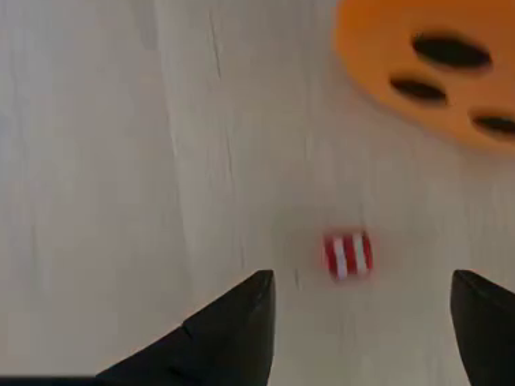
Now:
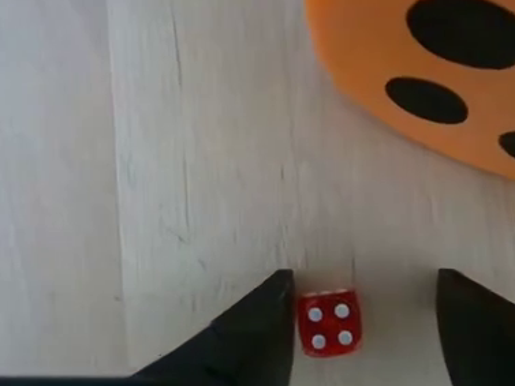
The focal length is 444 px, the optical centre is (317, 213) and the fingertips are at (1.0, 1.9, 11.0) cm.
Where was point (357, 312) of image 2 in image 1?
[368, 246]
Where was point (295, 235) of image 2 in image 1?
[316, 193]
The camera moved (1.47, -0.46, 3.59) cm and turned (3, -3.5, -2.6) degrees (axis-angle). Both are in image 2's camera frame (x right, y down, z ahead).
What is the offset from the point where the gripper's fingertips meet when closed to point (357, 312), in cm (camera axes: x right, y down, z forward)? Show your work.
Match in image 1: (368, 246)
Lens distortion: small
With the camera's turn undone = (368, 246) rotated by (-3, 3.5, 2.6) degrees = (394, 273)
Parallax in y = 273 - 312 = -39 px
Pixels from centre = 273 - 213 = 60 px
Depth = (focal length × move down - pixels from centre × move ahead) / parallax = (444 × (-0.46) - 60 × 3.59) / (-39) = (-204.24 - 215.4) / (-39) = -419.64 / (-39) = 10.8 cm
Right of the camera = (x - centre x) × depth / focal length = (357 - 317) × 10.8 / 444 = 1.0 cm
Down from the camera = (y - centre y) × depth / focal length = (312 - 213) × 10.8 / 444 = 2.4 cm
Offset = (right, down, depth) - fingertips = (1.0, 2.4, 10.8) - (1.0, 1.9, 11.0) = (0.0, 0.5, -0.2) cm
Between the fingers? yes
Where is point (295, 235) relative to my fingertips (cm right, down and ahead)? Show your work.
Match in image 1: (316, 193)
Lens distortion: small
With the camera's turn undone = (316, 193) rotated by (-3, 3.5, 2.6) degrees = (344, 217)
Parallax in x = 344 - 295 = 49 px
Pixels from centre = 344 - 317 = 27 px
Depth = (focal length × move right - pixels from centre × move ahead) / parallax = (444 × 1.47 - 27 × 3.59) / 49 = (652.68 - 96.93) / 49 = 555.75 / 49 = 11.3 cm
Right of the camera = (x - centre x) × depth / focal length = (295 - 317) × 11.3 / 444 = -0.6 cm
Down from the camera = (y - centre y) × depth / focal length = (235 - 213) × 11.3 / 444 = 0.6 cm
Offset = (right, down, depth) - fingertips = (-0.6, 0.6, 11.3) - (1.0, 1.9, 11.0) = (-1.6, -1.3, 0.3) cm
Between the fingers? maybe
